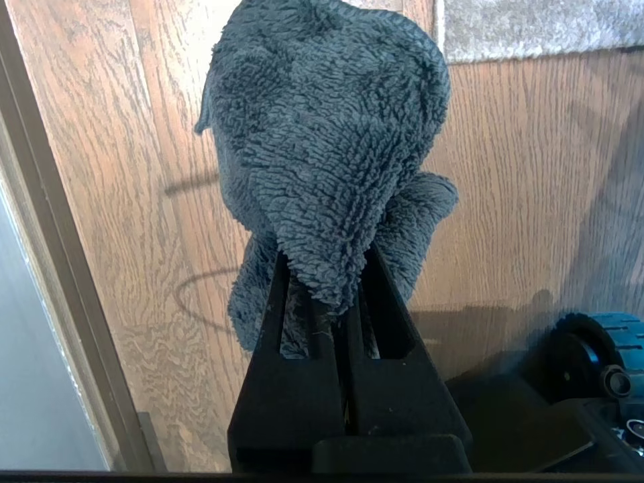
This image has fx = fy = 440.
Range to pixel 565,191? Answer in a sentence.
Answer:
The range from the camera to pixel 565,191 is 501mm.
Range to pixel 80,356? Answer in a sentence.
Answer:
The range from the camera to pixel 80,356 is 479mm.
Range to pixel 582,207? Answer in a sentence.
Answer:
The range from the camera to pixel 582,207 is 510mm.
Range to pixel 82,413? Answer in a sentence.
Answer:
The range from the camera to pixel 82,413 is 493mm.
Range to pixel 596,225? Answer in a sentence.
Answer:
The range from the camera to pixel 596,225 is 519mm.
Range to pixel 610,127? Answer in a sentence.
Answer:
The range from the camera to pixel 610,127 is 475mm.
